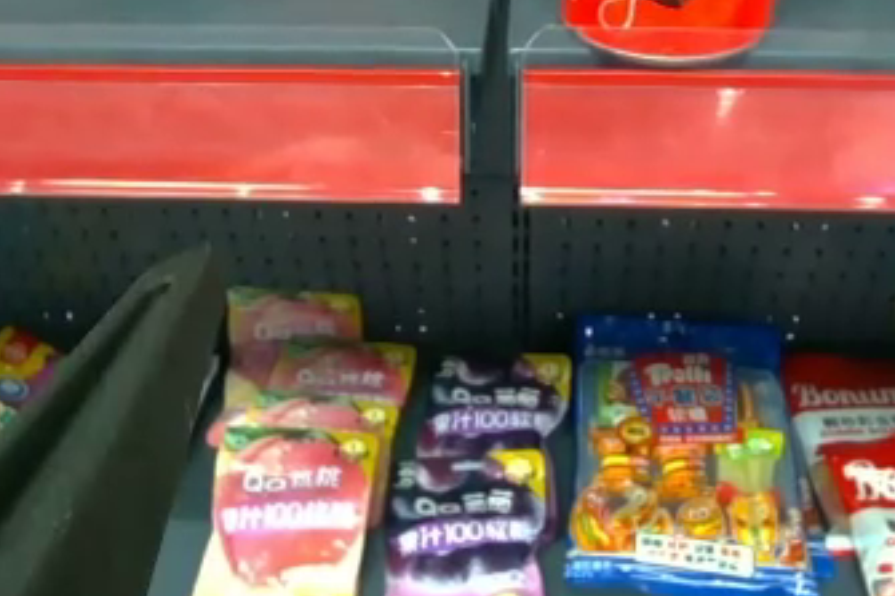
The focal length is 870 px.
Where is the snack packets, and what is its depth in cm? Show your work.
Location: (690, 466)
Opposite edges: (579, 457), (795, 469)
Size in the image = √((795 - 579)² + (469 - 457)²) = 216 px
Actual size ≈ 15.1 cm
Distance from the camera = focal length · actual size / size in the image = 870 · 15.1 / 216 = 60.8 cm
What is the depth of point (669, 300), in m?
0.712
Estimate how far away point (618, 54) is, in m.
0.250
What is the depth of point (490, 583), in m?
0.560
